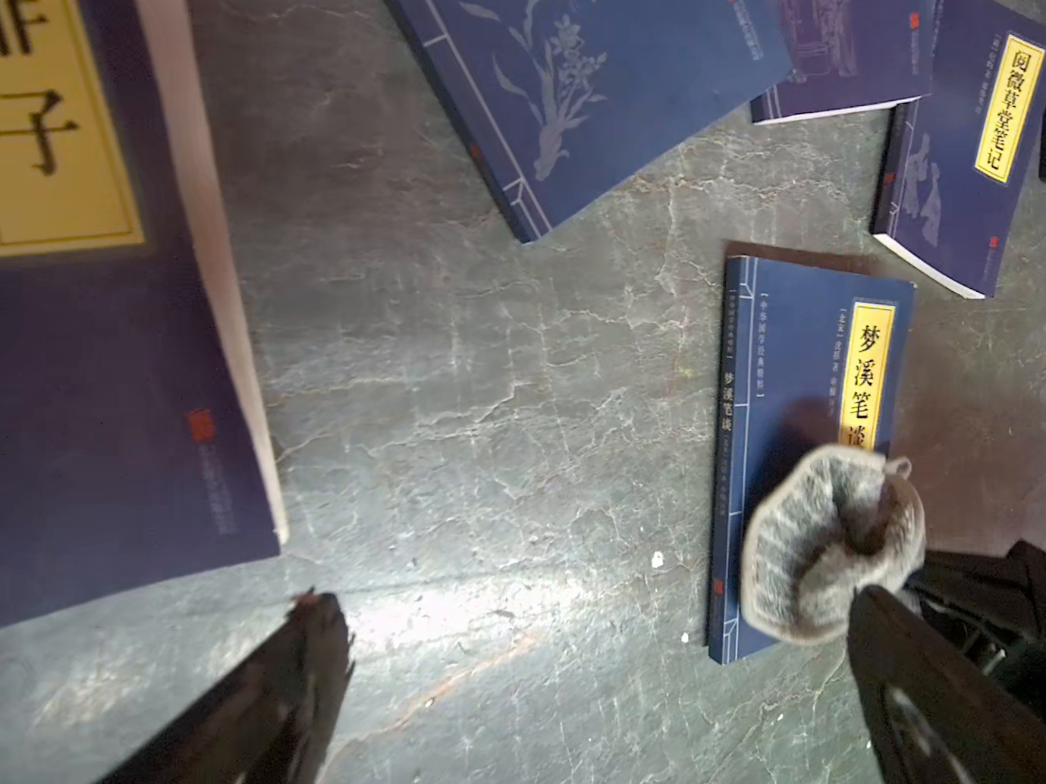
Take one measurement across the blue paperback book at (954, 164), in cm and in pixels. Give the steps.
True span ≈ 19.1 cm
Endpoints: (924, 273), (1000, 4)
Span in pixels = sqrt((1000 - 924)^2 + (273 - 4)^2) = 280 px
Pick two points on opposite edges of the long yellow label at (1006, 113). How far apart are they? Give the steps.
True span ≈ 9.4 cm
Endpoints: (988, 176), (1027, 42)
Span in pixels = sqrt((1027 - 988)^2 + (176 - 42)^2) = 140 px
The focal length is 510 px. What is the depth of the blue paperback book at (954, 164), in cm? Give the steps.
Depth = focal length * true span / span in pixels = 510 * 19.1 / 280 = 34.8 cm
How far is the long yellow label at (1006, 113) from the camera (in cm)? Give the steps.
Depth = focal length * true span / span in pixels = 510 * 9.4 / 140 = 34.2 cm
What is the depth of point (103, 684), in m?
0.14
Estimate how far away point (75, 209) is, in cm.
11.0
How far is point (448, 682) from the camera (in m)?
0.19
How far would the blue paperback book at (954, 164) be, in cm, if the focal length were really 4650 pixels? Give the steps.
Depth = focal length * true span / span in pixels = 4650 * 19.1 / 280 = 317.2 cm
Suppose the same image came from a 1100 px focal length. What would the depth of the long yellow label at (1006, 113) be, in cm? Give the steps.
Depth = focal length * true span / span in pixels = 1100 * 9.4 / 140 = 73.9 cm
